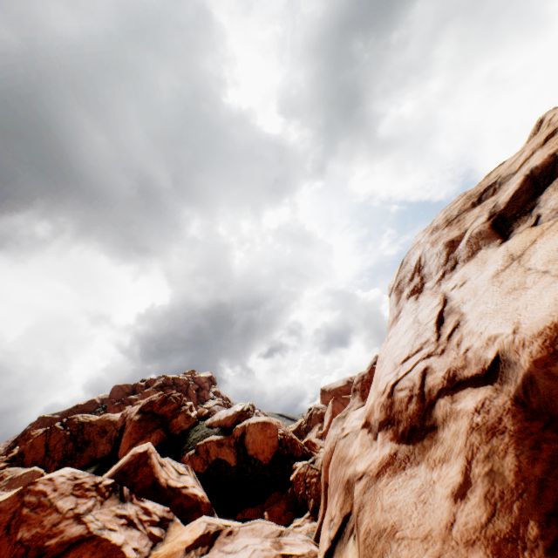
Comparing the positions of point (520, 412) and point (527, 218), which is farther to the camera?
point (527, 218)

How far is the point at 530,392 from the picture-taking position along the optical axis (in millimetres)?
4285

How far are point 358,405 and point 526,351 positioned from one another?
15.4 metres

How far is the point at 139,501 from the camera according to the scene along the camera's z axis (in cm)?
1434

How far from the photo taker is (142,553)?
11.9 metres

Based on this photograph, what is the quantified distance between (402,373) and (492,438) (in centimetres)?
331

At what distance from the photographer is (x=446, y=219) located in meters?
12.7

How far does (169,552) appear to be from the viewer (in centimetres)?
1129

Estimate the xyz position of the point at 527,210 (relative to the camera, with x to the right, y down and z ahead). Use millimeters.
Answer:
(7106, -1961, 7992)

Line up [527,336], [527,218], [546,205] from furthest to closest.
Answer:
[527,218]
[546,205]
[527,336]

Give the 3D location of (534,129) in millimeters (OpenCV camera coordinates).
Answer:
(13247, -7767, 14492)

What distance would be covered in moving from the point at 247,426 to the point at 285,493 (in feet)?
34.1

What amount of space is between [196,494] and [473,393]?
1921cm

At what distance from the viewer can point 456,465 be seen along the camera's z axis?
4.82 m

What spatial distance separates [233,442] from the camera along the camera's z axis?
38.4 meters

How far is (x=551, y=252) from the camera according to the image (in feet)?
17.6

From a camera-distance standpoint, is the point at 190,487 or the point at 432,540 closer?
the point at 432,540

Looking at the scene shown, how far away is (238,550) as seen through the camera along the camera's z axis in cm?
900

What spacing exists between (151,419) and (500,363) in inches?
2267

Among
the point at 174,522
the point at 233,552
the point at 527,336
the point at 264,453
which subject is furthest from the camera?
the point at 264,453

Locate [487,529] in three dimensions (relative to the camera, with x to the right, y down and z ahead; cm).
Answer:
(287, 345, 384)

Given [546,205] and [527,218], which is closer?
[546,205]

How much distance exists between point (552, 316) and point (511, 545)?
3126 mm
